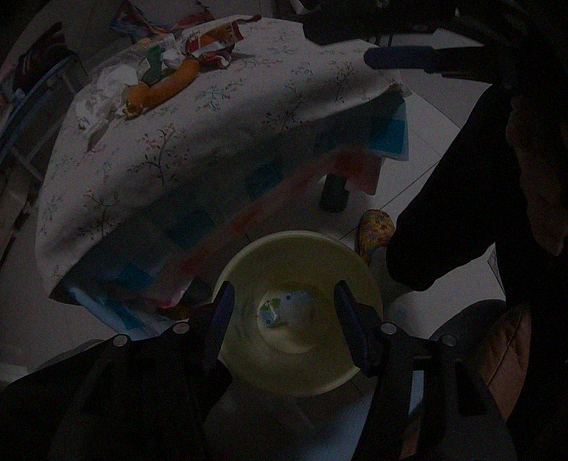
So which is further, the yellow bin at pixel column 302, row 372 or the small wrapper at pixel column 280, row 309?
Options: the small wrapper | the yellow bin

the small wrapper

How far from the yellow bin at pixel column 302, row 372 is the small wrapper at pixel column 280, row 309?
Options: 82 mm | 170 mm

170 mm

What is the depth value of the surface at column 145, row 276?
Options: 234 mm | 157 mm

234 mm

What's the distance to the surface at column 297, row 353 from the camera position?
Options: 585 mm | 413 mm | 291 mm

413 mm

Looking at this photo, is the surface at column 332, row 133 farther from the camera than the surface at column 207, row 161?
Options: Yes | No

Yes

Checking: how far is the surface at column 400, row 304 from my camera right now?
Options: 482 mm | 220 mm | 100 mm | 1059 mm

482 mm

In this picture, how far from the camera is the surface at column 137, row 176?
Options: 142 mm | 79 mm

142 mm

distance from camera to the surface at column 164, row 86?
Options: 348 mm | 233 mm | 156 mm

156 mm

